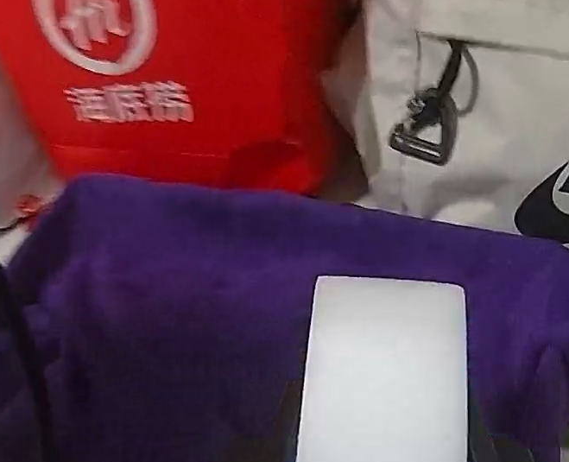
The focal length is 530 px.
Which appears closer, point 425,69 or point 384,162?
point 425,69

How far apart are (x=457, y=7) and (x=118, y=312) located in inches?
10.01

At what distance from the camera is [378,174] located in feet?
1.025

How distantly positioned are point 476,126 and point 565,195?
0.058 meters

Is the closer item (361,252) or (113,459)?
(113,459)

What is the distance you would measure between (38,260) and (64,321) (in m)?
0.055

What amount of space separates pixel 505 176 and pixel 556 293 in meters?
0.064

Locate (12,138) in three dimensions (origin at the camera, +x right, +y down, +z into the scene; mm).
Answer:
(-226, -77, 393)

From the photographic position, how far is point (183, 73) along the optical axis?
0.291 metres

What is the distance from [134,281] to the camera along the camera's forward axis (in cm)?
32.8

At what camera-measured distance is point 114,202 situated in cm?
35.4

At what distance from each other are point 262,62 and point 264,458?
225 mm

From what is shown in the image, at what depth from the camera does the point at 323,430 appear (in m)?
0.087

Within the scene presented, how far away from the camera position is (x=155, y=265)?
13.14 inches

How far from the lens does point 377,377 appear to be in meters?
0.089

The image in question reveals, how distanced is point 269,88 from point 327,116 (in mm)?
56

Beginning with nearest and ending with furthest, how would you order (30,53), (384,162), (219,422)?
(219,422), (384,162), (30,53)

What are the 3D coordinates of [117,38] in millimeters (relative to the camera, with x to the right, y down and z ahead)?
(-100, -111, 285)

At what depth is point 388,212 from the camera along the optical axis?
0.960 feet

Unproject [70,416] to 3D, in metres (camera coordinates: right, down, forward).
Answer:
(-0.121, 0.098, 0.263)

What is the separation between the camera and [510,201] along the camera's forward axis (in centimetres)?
25.7

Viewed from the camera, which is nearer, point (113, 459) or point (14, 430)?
point (113, 459)

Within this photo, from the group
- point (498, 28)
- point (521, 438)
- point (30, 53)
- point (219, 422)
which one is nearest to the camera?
point (521, 438)
